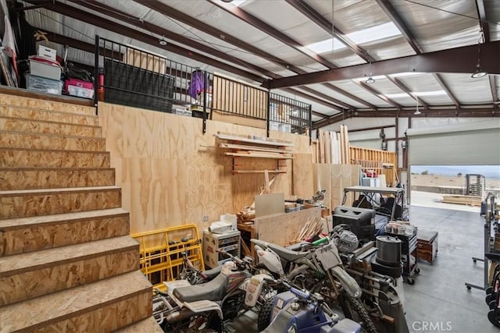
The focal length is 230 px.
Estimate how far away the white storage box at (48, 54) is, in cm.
361.5
